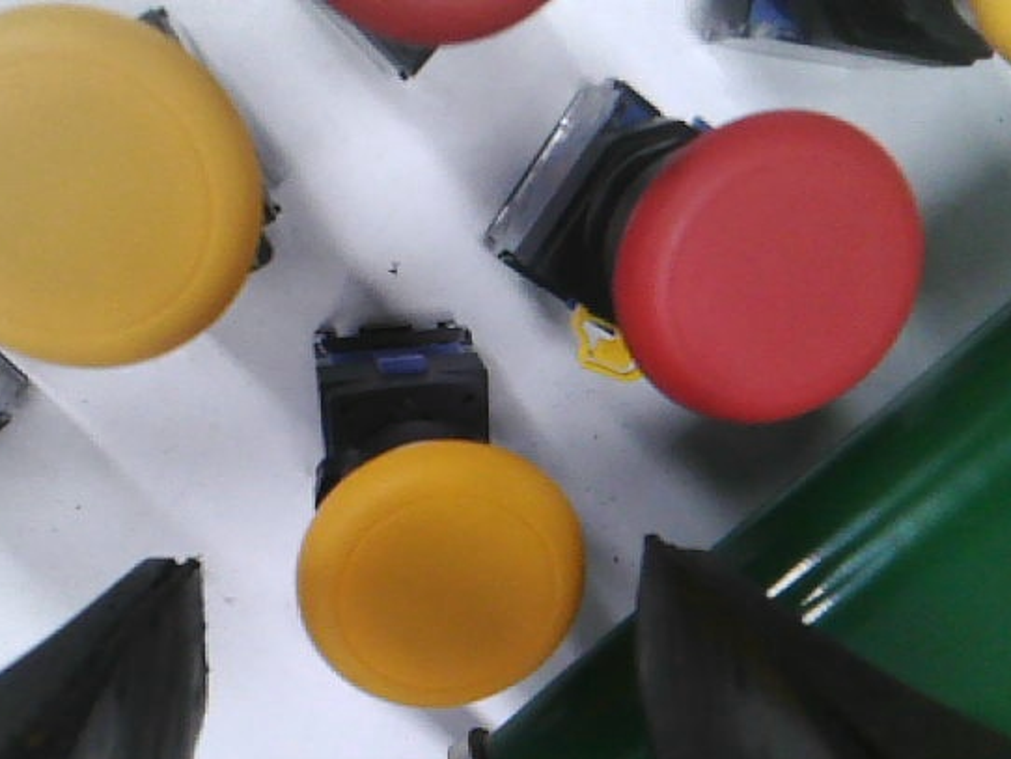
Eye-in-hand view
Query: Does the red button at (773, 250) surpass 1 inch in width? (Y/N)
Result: Y
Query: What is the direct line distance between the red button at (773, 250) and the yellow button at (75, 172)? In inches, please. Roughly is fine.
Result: 3
